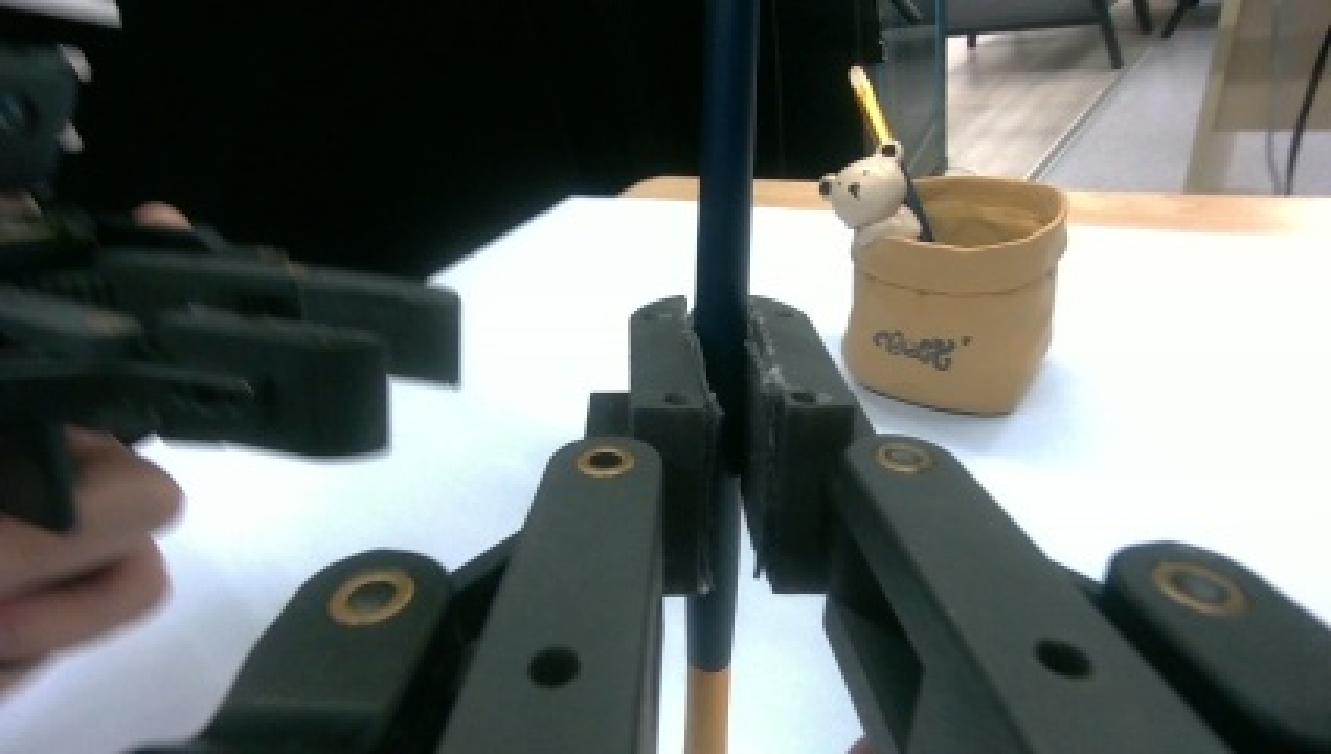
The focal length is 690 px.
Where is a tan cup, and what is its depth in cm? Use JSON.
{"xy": [949, 334], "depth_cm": 25.8}
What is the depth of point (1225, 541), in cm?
20.8
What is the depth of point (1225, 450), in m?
0.236
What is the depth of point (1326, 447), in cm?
22.7
